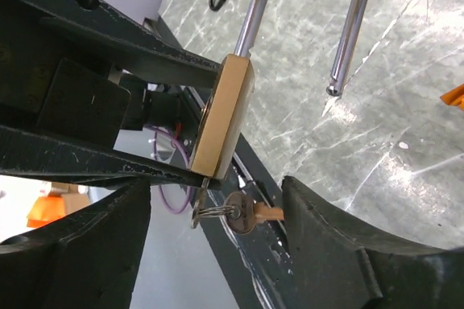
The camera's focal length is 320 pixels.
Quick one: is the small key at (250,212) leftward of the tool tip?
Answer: no
